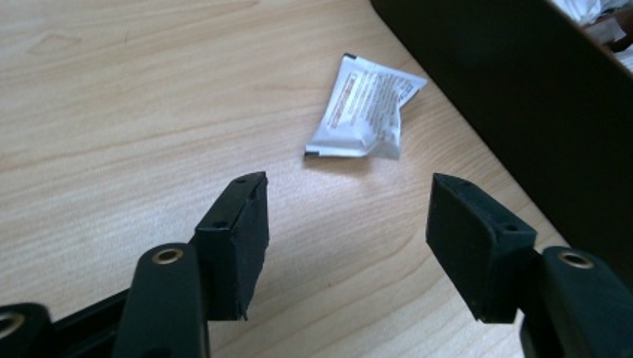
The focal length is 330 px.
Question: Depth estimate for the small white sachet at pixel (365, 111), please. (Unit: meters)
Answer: 0.149 meters

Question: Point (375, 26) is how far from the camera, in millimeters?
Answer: 187 millimeters

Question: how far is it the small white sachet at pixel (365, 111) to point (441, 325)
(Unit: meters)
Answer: 0.095 meters

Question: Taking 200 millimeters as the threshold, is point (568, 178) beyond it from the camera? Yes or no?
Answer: No

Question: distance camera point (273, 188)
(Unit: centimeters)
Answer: 13.6 centimeters

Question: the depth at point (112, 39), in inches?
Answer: 6.2 inches

